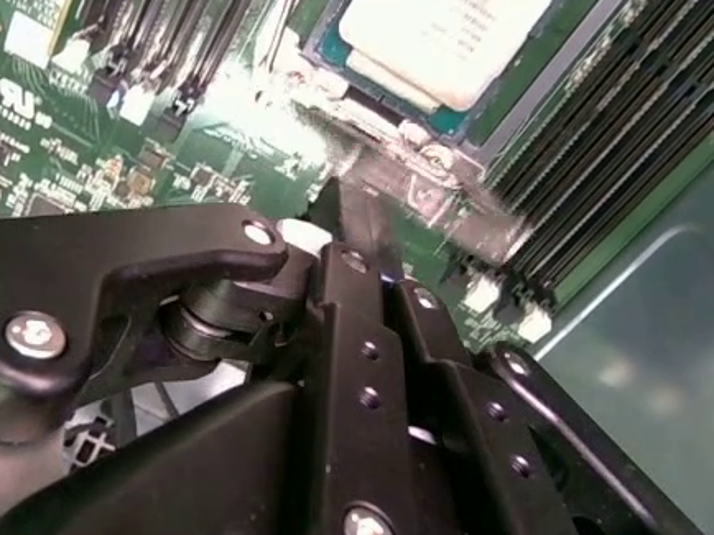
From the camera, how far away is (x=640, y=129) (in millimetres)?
188

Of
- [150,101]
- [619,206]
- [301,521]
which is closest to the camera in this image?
[301,521]

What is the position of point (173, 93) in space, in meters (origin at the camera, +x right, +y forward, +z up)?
(-0.052, 0.179, 0.049)

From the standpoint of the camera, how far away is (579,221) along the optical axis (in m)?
0.204

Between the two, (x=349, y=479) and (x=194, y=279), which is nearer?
(x=349, y=479)

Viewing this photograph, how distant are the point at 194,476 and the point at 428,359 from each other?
0.160ft

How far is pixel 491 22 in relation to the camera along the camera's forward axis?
16.8cm

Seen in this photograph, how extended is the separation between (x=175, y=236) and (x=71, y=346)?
0.107 ft

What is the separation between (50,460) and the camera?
0.225ft

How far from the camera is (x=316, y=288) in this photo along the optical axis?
0.113 m

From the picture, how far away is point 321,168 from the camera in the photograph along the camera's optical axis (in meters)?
0.199

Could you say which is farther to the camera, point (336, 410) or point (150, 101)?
point (150, 101)

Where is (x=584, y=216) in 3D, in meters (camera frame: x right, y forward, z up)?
(0.068, 0.203, 0.015)

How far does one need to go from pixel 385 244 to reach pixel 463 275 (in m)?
0.057

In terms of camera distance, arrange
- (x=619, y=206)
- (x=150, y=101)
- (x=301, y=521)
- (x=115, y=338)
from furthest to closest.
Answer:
(x=619, y=206) > (x=150, y=101) > (x=115, y=338) > (x=301, y=521)

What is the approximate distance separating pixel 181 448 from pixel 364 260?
70mm

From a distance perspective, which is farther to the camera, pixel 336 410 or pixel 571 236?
pixel 571 236

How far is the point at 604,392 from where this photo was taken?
7.70 inches

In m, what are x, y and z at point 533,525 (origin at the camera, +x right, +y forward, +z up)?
(0.020, 0.076, -0.029)

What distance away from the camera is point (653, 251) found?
0.202m

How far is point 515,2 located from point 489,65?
0.016m

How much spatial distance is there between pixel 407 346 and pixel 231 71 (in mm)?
108

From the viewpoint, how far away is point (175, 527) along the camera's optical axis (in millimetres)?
61
